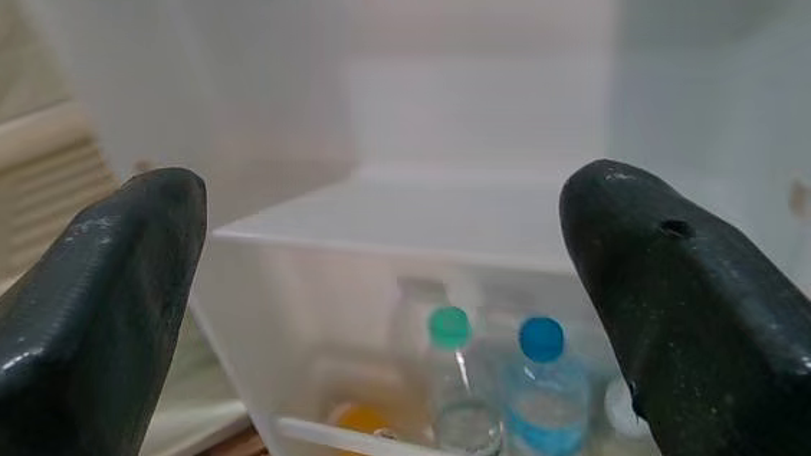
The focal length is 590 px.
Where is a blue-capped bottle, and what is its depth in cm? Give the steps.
Pixel: (547, 384)
Opposite edges: (505, 391), (590, 394)
Span in the image = √((590 − 505)² + (394 − 391)²) = 85 px
Real span ≈ 6.2 cm
Distance from the camera = focal length × real span ÷ span in the image = 590 × 6.2 ÷ 85 = 43.0 cm
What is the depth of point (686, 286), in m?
0.068
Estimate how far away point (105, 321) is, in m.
0.063
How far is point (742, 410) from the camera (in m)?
0.060
